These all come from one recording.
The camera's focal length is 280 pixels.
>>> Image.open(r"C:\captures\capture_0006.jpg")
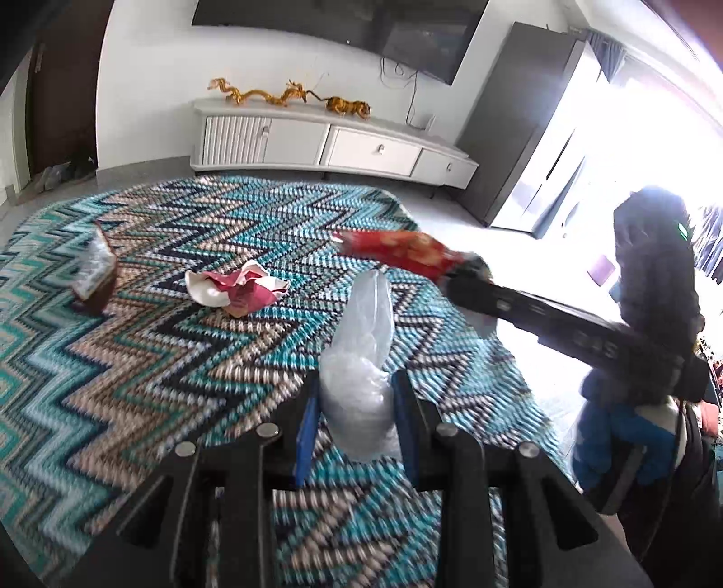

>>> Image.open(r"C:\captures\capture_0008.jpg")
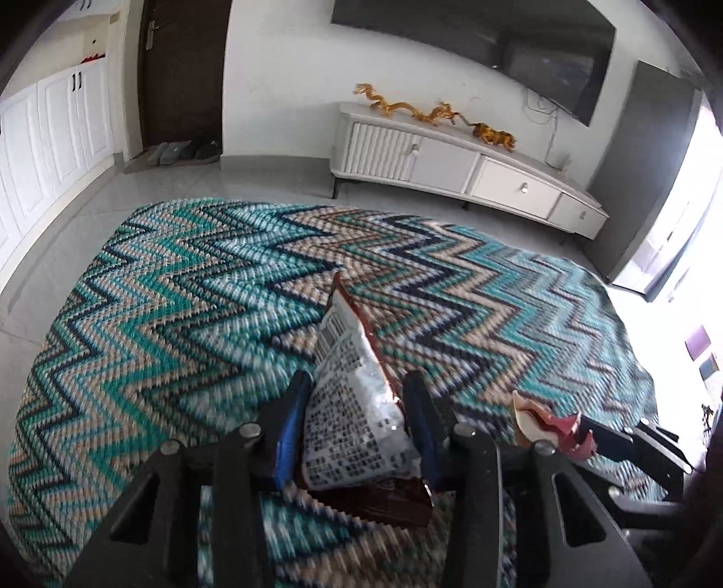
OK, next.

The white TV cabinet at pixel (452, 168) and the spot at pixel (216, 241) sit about 118.9 centimeters from each other.
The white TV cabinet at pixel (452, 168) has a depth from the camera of 109.1 centimeters.
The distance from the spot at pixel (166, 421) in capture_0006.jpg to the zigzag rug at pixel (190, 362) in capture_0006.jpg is 4.2 centimeters.
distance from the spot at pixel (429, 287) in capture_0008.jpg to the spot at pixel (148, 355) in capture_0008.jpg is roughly 19.4 centimeters
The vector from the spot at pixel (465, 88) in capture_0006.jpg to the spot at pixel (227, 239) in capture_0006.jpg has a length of 213.0 centimeters.
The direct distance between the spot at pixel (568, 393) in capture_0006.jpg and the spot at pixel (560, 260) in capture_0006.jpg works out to 179.3 centimeters.
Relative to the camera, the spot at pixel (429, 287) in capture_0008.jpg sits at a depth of 20.1 centimeters.
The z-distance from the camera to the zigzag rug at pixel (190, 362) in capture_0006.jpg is 15.1 centimeters.
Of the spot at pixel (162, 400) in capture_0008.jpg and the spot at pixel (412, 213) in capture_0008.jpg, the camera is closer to the spot at pixel (162, 400) in capture_0008.jpg.
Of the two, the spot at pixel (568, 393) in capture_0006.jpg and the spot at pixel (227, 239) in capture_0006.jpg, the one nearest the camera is the spot at pixel (227, 239) in capture_0006.jpg.
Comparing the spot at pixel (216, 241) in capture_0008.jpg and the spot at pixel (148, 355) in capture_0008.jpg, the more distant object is the spot at pixel (216, 241) in capture_0008.jpg.
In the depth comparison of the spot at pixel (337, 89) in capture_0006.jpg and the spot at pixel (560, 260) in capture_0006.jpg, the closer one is the spot at pixel (337, 89) in capture_0006.jpg.
